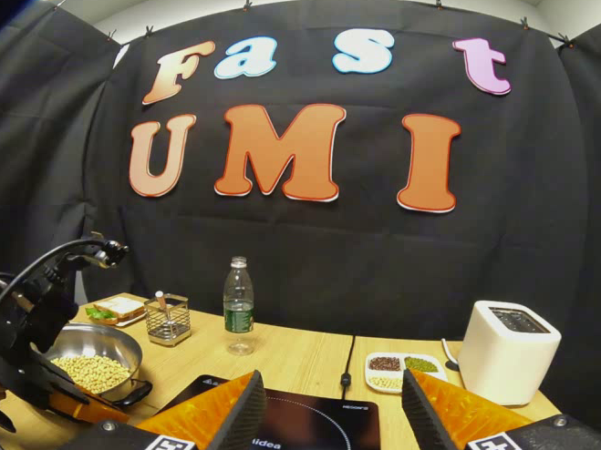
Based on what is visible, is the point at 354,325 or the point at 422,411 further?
the point at 354,325

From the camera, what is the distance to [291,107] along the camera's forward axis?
75.2cm

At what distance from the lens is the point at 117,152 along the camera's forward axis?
917 mm

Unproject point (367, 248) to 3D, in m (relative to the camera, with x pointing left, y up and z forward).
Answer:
(-0.165, -0.065, 0.716)

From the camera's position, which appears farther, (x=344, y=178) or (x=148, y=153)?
(x=148, y=153)

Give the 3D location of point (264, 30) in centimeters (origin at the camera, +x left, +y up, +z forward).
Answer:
(15.1, 77.4, 80.2)

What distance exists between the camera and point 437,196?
2.178 feet

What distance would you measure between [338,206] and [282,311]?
357 millimetres

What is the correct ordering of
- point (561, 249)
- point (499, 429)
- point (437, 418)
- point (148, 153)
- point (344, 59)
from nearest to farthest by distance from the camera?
point (499, 429)
point (437, 418)
point (561, 249)
point (344, 59)
point (148, 153)

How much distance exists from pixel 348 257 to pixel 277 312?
0.881 ft

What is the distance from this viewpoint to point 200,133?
2.703 ft

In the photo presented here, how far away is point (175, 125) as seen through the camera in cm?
84.5

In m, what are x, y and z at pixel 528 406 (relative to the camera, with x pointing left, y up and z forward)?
(-0.347, -0.318, 0.261)

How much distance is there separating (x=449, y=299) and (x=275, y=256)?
47.5 cm

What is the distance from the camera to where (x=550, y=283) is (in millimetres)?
568

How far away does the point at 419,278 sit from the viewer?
0.683m

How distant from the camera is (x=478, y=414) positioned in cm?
7.4

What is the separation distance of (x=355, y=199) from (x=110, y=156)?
0.924 metres

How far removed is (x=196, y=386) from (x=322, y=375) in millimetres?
239

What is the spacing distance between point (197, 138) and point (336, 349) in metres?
0.767

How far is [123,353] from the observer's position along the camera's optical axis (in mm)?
386

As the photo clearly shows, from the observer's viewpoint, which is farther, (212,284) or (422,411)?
(212,284)

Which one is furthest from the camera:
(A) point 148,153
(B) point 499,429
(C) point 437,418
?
(A) point 148,153
